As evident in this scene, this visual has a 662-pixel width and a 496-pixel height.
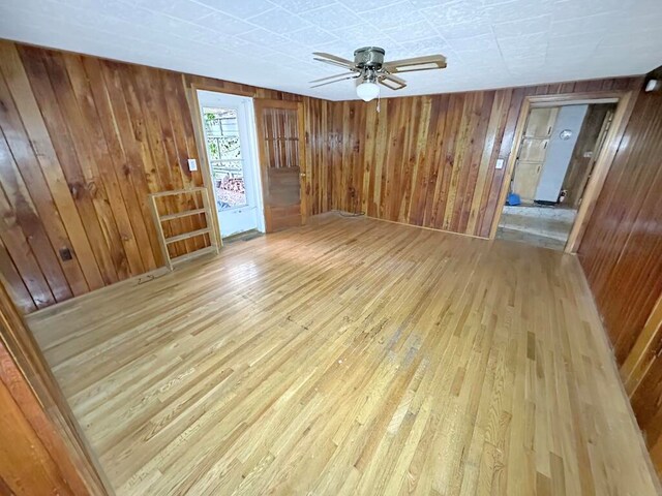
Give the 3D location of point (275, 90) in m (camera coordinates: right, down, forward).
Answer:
(-0.84, -2.39, 3.91)

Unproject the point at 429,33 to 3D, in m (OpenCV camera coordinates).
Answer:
(0.69, -1.50, 1.80)

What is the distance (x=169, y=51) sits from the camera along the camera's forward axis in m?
2.20

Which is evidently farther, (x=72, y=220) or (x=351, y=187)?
(x=351, y=187)

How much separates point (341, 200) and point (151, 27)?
422cm

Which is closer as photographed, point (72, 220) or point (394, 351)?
point (394, 351)

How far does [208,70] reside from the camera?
9.25ft

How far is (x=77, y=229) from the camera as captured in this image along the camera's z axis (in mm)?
2488

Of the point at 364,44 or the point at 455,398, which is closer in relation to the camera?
the point at 455,398

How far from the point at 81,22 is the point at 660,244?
4093 millimetres

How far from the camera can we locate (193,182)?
328cm

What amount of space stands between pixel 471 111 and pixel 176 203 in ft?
14.2

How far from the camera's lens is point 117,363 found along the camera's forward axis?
1863mm

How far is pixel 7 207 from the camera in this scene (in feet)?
6.91

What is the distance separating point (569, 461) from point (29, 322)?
3931 millimetres

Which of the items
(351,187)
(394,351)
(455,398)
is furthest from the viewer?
(351,187)

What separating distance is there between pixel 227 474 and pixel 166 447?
383mm

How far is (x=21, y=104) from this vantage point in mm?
2061

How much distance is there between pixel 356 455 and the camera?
1.33m

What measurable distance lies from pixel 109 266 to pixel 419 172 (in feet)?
15.1

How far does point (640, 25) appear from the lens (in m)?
1.63

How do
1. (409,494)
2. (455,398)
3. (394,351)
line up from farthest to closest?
1. (394,351)
2. (455,398)
3. (409,494)

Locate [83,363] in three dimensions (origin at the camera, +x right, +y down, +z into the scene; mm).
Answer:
(-1789, 833, 1860)
